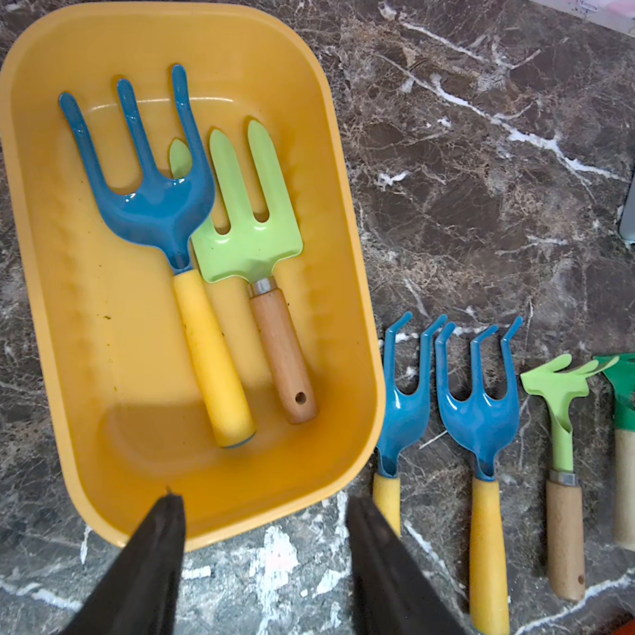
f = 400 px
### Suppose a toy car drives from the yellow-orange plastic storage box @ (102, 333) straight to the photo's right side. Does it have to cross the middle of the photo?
Yes

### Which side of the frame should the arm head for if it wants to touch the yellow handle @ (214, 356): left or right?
Left

